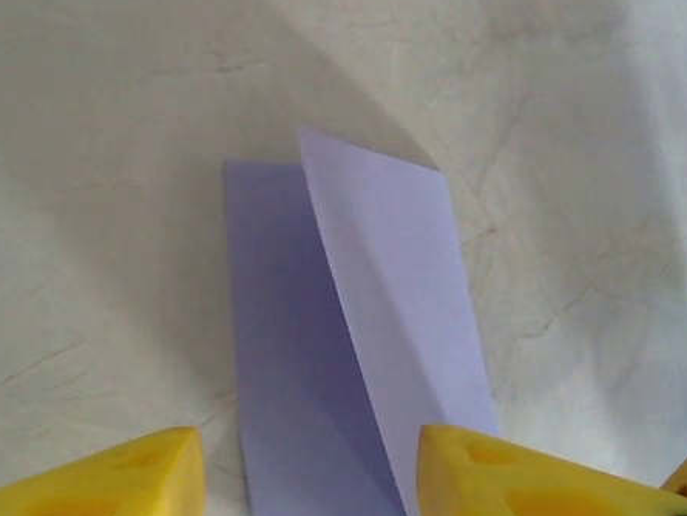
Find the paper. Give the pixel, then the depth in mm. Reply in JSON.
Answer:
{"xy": [345, 320], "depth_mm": 181}

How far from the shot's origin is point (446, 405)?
21.1 cm

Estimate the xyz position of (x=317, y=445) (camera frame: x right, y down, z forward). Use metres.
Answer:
(-0.008, 0.052, 0.172)

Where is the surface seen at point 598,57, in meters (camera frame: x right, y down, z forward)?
(0.131, -0.103, 0.315)

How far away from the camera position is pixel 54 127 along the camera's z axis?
0.125 metres

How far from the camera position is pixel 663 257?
358 mm

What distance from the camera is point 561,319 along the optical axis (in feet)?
0.892

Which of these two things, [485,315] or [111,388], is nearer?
[111,388]

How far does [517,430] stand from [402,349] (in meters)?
0.078

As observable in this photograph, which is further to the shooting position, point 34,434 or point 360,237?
point 360,237

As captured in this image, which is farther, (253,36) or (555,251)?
(555,251)

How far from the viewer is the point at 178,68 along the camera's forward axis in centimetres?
14.6

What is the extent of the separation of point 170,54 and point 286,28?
0.040 meters

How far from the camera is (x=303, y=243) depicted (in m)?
0.172

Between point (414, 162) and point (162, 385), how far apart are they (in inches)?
4.44

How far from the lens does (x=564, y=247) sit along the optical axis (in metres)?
0.277

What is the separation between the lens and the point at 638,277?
33.2 cm

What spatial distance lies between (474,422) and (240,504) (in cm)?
10.0
